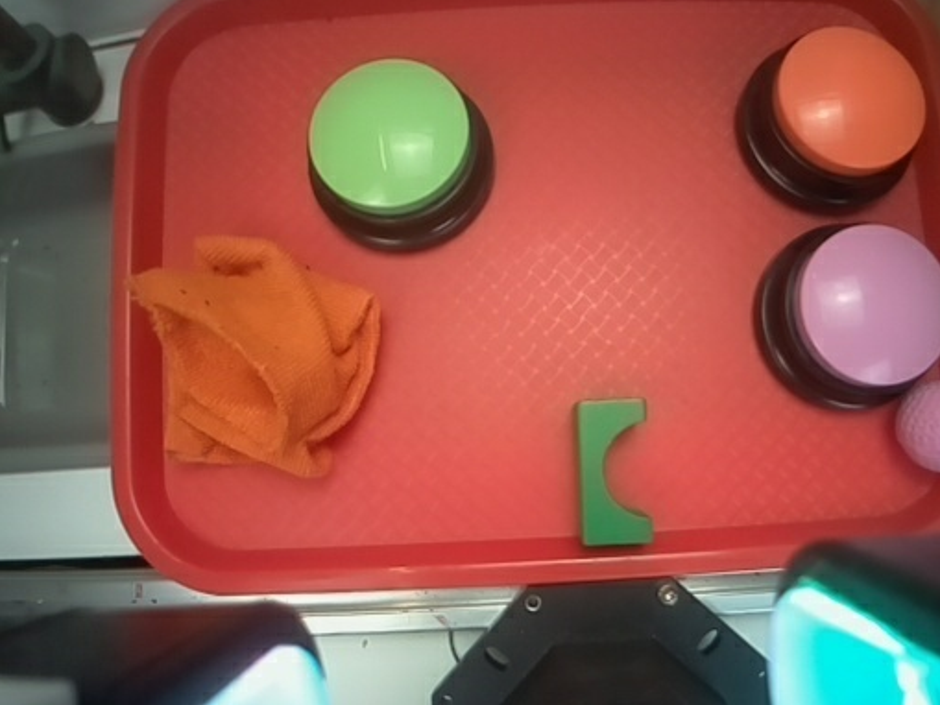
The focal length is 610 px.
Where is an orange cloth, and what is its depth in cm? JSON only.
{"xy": [257, 357], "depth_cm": 22.2}
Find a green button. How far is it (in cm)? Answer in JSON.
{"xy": [394, 139], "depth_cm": 25.6}
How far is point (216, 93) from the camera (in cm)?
29.3
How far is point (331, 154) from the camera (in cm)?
25.7
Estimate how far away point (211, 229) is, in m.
0.29
